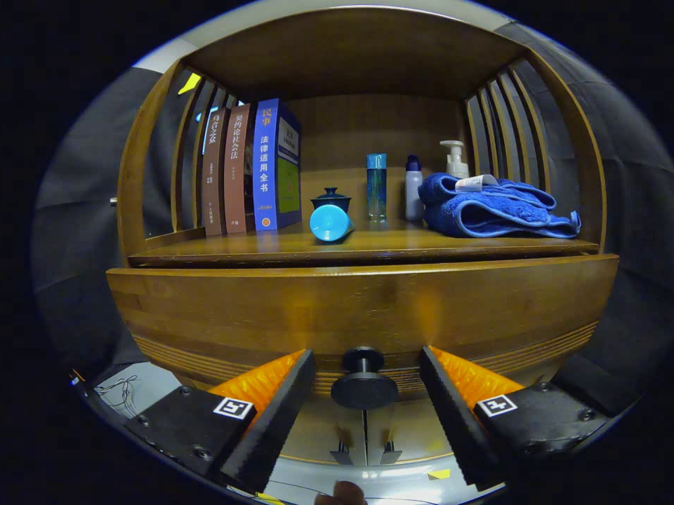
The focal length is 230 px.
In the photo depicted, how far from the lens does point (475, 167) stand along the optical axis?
1.350 feet

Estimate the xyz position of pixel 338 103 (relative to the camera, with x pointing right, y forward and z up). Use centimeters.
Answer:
(-1.3, 45.8, 42.6)

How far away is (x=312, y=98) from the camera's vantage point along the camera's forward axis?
446 mm

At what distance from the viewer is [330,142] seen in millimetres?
487

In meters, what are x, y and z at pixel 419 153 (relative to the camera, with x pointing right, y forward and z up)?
(0.187, 0.475, 0.272)

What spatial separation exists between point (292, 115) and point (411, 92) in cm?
29.0

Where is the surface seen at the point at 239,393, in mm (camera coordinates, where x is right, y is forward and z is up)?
(-49, 82, -74)

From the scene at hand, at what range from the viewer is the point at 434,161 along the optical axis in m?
0.475

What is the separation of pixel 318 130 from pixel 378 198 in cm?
25.5

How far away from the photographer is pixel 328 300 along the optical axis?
4.83 inches

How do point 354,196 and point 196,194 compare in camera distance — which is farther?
point 354,196

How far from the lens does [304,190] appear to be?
52.0 cm

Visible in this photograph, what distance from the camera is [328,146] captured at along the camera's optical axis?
490 mm

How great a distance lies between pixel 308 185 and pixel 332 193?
12.2 cm

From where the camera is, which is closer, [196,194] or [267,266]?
[267,266]

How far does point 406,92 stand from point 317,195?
37.0 centimetres

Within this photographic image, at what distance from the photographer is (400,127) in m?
0.463

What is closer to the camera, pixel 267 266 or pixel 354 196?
pixel 267 266

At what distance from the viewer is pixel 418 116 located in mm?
449

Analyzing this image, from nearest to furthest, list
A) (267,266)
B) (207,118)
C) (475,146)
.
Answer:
(267,266), (207,118), (475,146)

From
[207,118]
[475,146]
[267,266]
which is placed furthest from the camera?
[475,146]

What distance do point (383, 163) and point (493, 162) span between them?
0.218 meters

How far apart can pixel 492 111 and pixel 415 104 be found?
21.8cm
